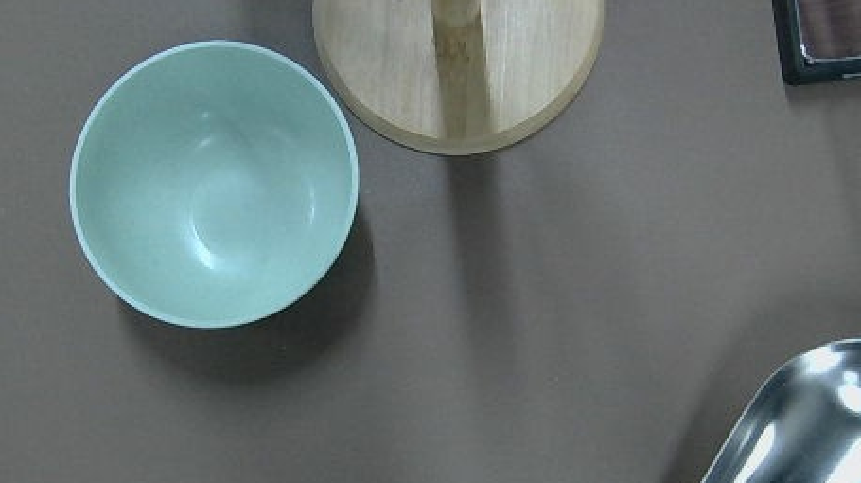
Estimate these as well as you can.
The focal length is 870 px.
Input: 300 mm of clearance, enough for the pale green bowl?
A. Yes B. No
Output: A
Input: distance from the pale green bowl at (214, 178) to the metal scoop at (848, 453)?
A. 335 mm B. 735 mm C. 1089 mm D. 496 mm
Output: A
